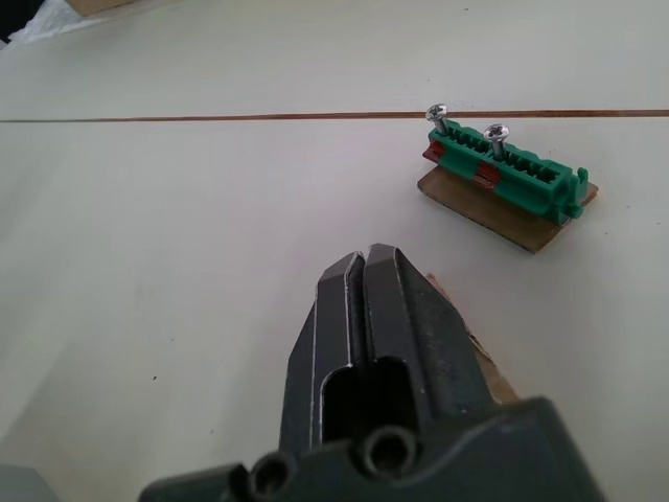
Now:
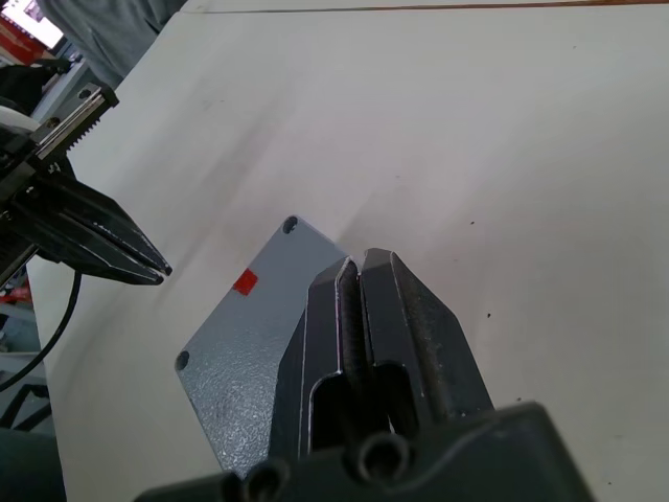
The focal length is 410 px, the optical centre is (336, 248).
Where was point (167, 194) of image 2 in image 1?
out of view
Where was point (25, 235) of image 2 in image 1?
out of view
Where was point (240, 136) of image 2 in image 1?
out of view
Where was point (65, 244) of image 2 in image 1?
out of view
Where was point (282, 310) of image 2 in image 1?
out of view
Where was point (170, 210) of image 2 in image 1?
out of view
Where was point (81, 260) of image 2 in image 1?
out of view
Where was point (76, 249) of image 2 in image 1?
out of view
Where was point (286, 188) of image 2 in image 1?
out of view
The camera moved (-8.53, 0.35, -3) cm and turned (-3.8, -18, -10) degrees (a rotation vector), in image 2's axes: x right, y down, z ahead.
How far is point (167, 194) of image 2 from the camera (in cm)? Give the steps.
Same point in image 1: out of view, so can't triangulate
Depth: about 34.0 cm
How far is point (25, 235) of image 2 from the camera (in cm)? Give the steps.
Same point in image 1: out of view, so can't triangulate
Depth: about 16.4 cm
